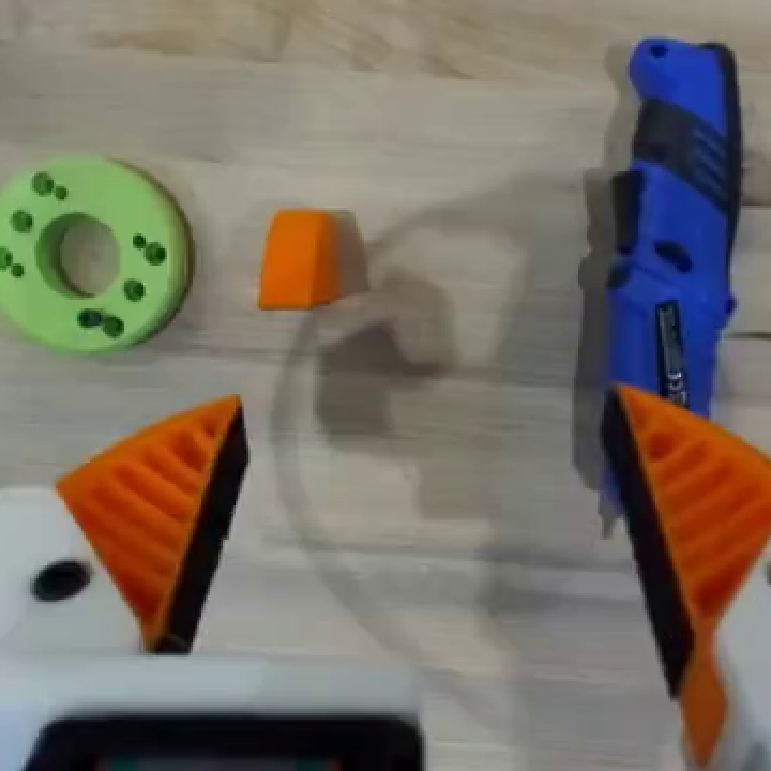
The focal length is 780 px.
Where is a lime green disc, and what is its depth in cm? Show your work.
Pixel: (71, 189)
Edge pixels: (86, 157), (86, 352)
Size in pixels = 352 - 157 = 195 px
Physical size ≈ 8.6 cm
Depth = focal length * physical size / size in pixels = 780 * 8.6 / 195 = 34.4 cm
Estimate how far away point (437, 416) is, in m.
0.374
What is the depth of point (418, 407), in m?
0.374
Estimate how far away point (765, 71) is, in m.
0.352
